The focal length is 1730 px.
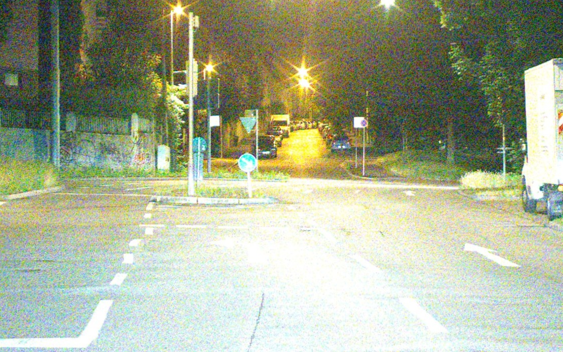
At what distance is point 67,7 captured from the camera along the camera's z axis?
226ft

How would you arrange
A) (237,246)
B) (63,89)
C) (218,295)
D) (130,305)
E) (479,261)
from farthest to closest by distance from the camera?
(63,89), (237,246), (479,261), (218,295), (130,305)

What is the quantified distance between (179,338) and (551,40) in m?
30.1

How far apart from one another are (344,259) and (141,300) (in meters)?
6.18

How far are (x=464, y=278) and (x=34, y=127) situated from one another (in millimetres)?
50219

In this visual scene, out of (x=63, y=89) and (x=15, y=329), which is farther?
(x=63, y=89)

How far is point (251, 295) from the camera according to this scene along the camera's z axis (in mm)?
16909

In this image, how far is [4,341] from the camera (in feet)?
42.8

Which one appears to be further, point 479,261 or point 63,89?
point 63,89

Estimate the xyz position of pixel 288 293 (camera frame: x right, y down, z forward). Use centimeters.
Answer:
(7, 116, 1713)

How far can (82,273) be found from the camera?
63.2ft

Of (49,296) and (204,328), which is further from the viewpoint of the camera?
(49,296)

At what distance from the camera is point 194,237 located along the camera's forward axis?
25969 millimetres

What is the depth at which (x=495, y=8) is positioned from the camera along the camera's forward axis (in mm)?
44898

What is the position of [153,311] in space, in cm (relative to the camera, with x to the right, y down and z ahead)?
(-113, 120, 1542)

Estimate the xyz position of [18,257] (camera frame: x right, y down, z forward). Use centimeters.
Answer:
(-327, 101, 2160)

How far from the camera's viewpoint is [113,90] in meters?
72.5

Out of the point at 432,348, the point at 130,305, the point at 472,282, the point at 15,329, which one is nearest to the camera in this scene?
the point at 432,348

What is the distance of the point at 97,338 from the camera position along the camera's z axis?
13229mm

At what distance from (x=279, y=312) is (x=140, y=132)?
189ft

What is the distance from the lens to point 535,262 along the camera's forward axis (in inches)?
884

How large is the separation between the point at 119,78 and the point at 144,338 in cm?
6403

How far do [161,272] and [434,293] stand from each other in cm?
354
